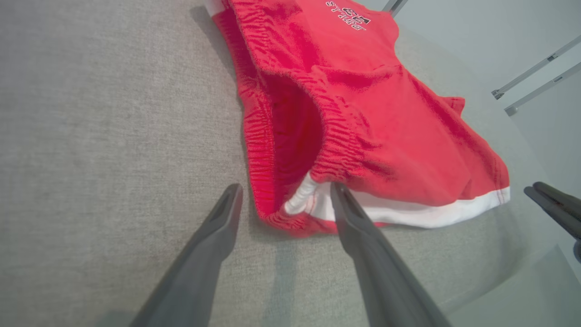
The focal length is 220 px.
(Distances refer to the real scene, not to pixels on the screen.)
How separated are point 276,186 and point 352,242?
6.1cm

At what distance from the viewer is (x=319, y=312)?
0.444 ft

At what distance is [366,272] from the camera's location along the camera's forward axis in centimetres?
6.6

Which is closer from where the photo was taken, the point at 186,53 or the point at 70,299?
the point at 70,299

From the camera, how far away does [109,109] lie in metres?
0.111

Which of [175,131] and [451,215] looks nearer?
[175,131]

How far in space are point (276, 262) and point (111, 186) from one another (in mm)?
92

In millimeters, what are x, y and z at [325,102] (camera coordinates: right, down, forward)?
(17, -35, 110)

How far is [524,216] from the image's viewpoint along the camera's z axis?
1.080 feet

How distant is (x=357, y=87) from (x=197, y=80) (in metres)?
0.137

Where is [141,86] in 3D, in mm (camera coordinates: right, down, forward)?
(-84, -49, 124)

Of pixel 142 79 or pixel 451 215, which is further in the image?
pixel 451 215

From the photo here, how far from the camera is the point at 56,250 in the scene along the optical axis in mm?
85

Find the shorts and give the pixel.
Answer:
(362, 113)

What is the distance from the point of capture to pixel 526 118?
103.5 centimetres

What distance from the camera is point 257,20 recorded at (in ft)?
0.479

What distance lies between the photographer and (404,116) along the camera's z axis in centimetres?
22.7

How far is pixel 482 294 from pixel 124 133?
33.1cm
